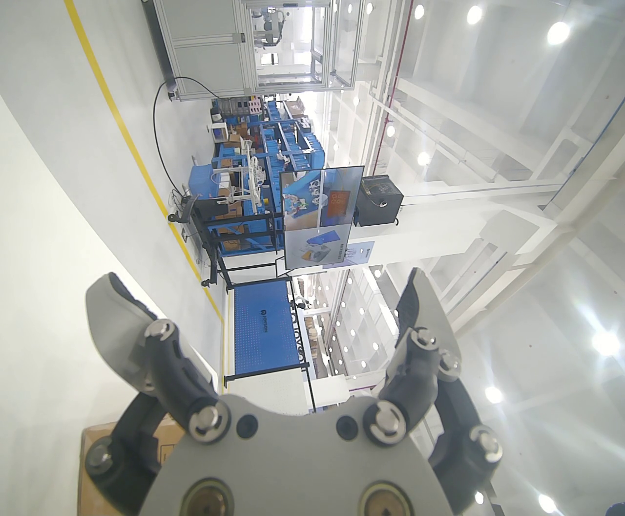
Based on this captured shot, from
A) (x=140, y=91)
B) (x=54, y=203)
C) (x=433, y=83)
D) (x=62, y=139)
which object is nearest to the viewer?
(x=54, y=203)

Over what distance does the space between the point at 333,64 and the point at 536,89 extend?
3536 mm

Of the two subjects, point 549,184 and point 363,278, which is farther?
point 363,278

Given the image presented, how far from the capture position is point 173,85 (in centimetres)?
231.0

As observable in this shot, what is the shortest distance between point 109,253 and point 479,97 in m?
5.908

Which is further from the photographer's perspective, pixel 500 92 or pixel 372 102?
pixel 372 102

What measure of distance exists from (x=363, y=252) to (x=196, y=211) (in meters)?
2.497

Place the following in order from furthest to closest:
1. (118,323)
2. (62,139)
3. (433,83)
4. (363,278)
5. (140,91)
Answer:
(363,278) → (433,83) → (140,91) → (62,139) → (118,323)

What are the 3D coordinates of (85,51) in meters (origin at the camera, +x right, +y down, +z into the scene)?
(-1.154, -1.141, 1.107)

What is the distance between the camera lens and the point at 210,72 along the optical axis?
229.3 centimetres

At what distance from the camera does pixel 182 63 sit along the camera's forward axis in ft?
7.200

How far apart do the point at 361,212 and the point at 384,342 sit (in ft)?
13.835

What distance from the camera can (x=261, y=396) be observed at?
2874mm

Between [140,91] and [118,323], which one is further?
[140,91]

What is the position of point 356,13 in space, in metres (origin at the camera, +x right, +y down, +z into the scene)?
(0.616, -2.642, 2.307)

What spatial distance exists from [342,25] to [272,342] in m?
4.018

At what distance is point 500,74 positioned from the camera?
3.663 metres

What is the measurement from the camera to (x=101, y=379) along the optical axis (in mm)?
312

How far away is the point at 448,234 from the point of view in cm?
378.5

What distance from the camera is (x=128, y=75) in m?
1.544

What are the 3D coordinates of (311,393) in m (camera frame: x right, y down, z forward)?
(0.160, 1.675, 2.967)

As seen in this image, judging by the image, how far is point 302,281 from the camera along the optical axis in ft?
21.543

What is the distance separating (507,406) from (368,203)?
504.6 centimetres
